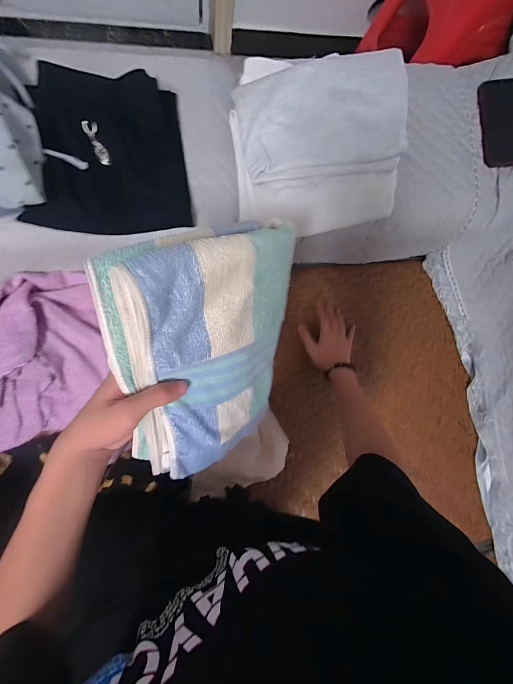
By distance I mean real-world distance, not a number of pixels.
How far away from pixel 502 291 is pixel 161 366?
762 millimetres

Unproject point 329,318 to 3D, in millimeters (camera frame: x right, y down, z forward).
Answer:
(160, -52, 635)

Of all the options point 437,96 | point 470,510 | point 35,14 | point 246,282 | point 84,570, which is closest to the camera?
point 246,282

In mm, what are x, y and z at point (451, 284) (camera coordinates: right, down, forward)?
(471, -139, 699)

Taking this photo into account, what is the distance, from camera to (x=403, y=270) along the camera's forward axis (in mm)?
692

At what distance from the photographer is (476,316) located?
697 mm

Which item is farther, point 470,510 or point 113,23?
point 113,23

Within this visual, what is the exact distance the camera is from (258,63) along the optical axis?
18.64 inches

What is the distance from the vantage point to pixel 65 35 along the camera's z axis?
104.2 centimetres

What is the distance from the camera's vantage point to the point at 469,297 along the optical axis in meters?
0.69

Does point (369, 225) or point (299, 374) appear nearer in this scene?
point (369, 225)

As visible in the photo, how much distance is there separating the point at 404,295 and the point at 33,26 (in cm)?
154.0

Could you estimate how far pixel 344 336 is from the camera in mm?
623

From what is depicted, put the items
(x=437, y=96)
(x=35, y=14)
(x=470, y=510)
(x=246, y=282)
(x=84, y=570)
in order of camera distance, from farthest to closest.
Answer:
(x=35, y=14) → (x=470, y=510) → (x=437, y=96) → (x=84, y=570) → (x=246, y=282)

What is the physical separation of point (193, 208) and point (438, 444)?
731mm

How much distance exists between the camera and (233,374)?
295 millimetres

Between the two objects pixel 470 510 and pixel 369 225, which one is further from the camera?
pixel 470 510

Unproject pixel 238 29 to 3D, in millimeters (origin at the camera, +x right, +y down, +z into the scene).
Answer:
(-66, -1117, 1036)

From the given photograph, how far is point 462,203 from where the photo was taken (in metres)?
0.54

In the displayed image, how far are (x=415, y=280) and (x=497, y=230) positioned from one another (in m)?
0.17

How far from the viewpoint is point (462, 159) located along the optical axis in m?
0.53

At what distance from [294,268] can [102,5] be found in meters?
1.24

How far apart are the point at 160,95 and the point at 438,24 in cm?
84.4
